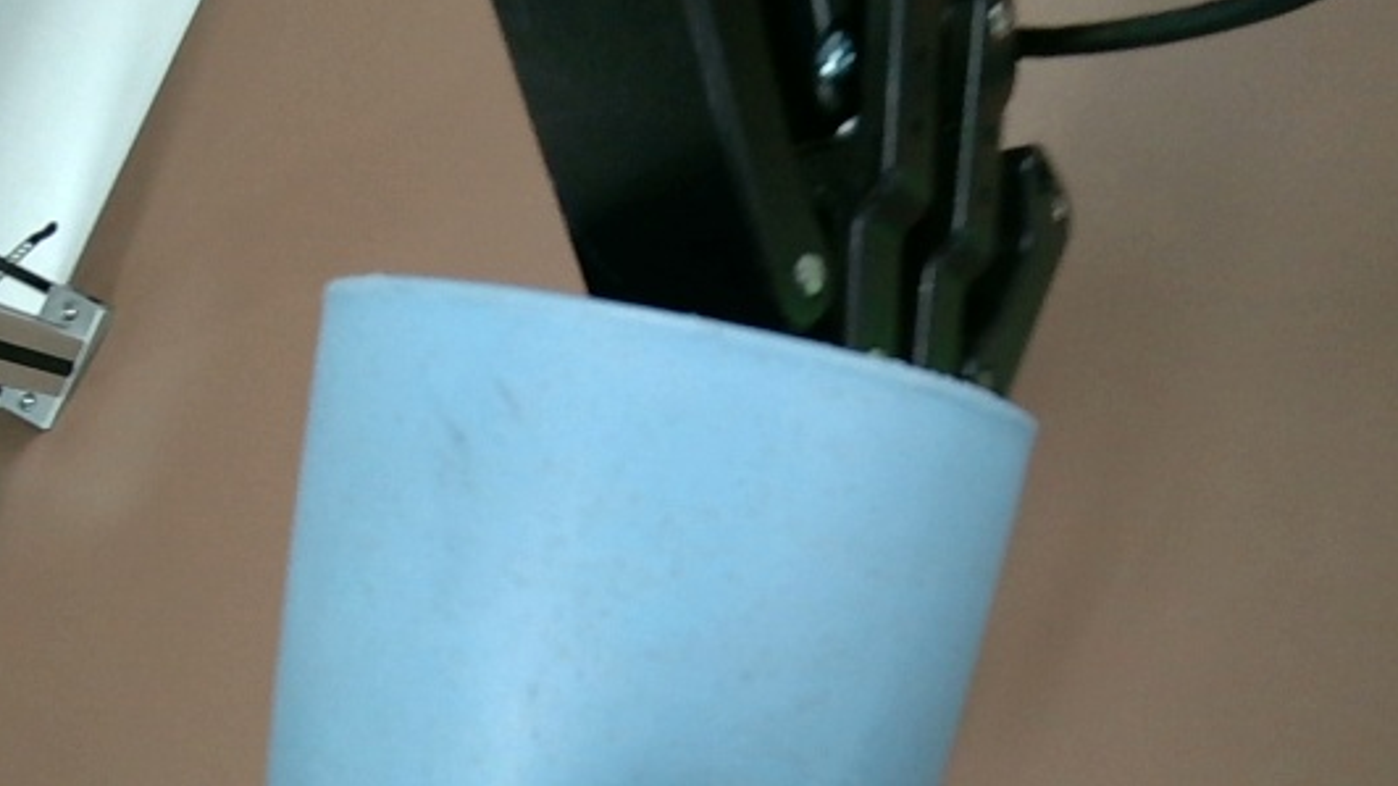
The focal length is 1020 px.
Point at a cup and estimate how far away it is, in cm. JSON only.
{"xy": [639, 579], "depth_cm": 9.9}
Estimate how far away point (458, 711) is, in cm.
10.4
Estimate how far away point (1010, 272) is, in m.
0.17
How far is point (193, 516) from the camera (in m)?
0.57
